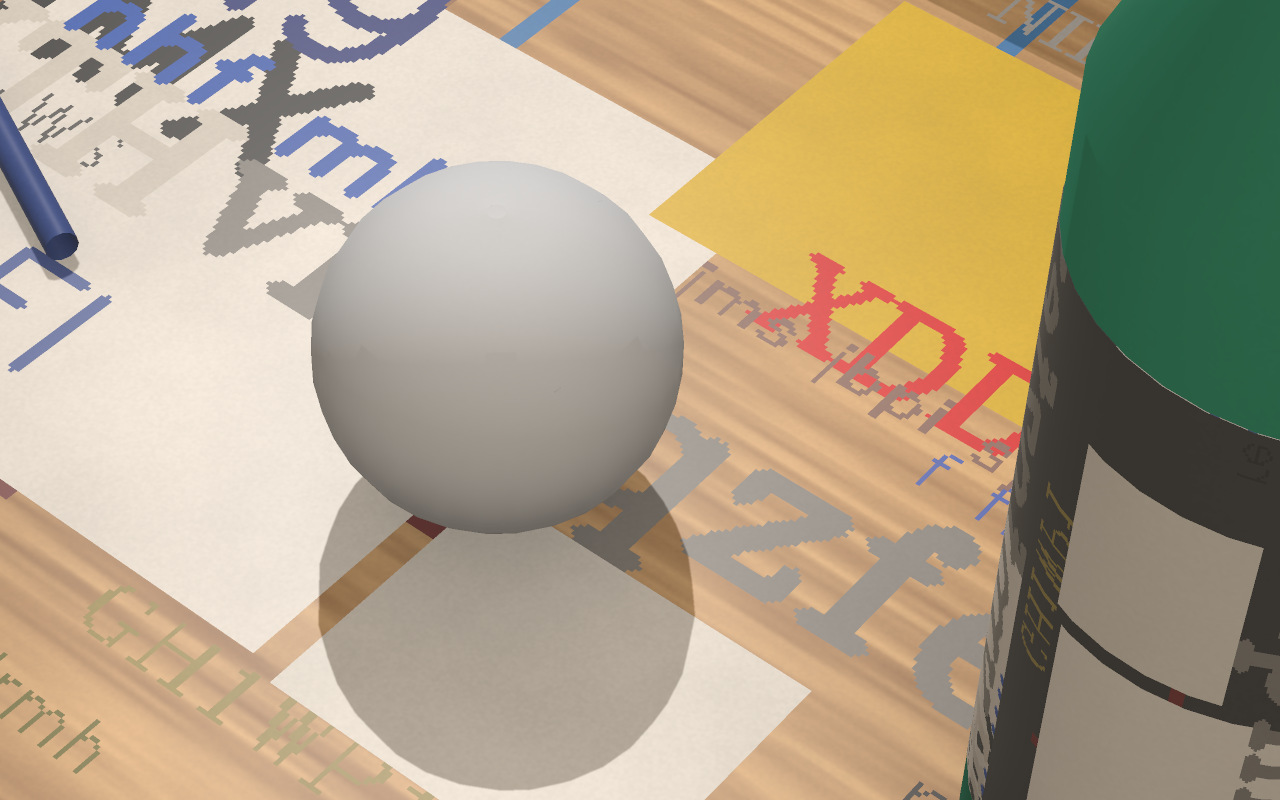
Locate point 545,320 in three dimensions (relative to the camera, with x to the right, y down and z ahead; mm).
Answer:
(-12, -11, 413)

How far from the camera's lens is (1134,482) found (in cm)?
33.2

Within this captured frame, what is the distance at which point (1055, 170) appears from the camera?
1.660 ft

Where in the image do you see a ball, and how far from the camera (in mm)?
[497, 347], 412 mm

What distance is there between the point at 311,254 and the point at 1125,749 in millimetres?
179

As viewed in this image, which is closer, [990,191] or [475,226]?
[475,226]

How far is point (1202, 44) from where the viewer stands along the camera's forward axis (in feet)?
1.000

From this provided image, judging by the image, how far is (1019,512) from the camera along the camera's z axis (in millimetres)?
362

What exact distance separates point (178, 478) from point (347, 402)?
4.3cm

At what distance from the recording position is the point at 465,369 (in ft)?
1.354

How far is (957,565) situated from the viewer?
447 millimetres

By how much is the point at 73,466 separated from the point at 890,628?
0.397ft

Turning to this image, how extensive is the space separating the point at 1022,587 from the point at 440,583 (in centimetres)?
10.7

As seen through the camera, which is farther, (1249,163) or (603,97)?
(603,97)

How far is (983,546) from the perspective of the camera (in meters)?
0.450

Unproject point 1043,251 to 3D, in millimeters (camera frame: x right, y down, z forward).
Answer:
(64, -23, 493)

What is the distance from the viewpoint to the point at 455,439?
416 millimetres
